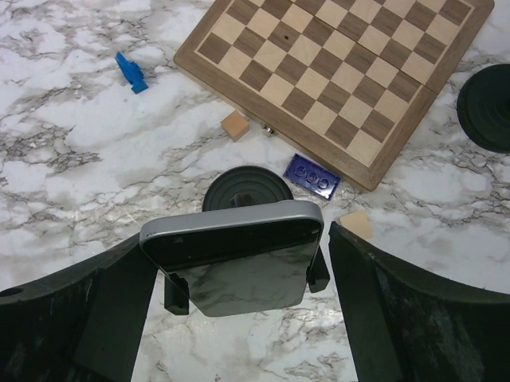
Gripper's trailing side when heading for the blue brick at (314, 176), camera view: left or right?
left
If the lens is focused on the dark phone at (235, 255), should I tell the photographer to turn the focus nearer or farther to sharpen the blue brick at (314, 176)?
farther
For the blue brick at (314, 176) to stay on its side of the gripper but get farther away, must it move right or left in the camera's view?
right
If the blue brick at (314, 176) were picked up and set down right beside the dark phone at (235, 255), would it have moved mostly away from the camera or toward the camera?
toward the camera
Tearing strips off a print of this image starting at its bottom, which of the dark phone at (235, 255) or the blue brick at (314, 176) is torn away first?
the dark phone
